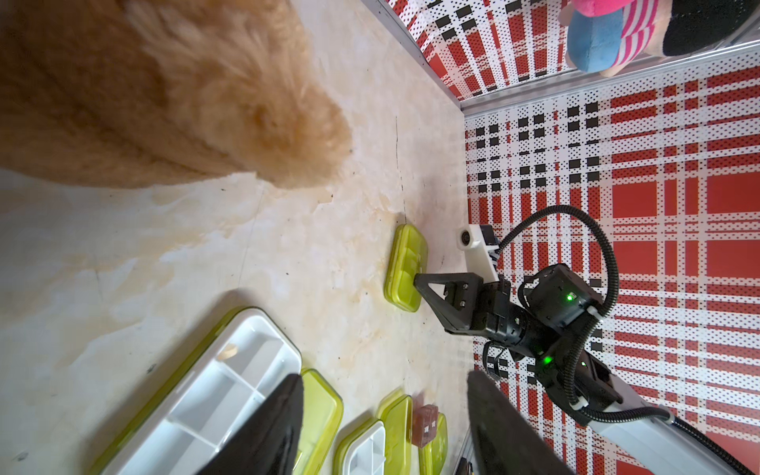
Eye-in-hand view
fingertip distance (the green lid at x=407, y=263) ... 237 millimetres
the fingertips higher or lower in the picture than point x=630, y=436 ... higher
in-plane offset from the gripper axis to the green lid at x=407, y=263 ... 32 millimetres to the right, 90 millimetres down
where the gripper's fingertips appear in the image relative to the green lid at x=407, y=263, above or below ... below
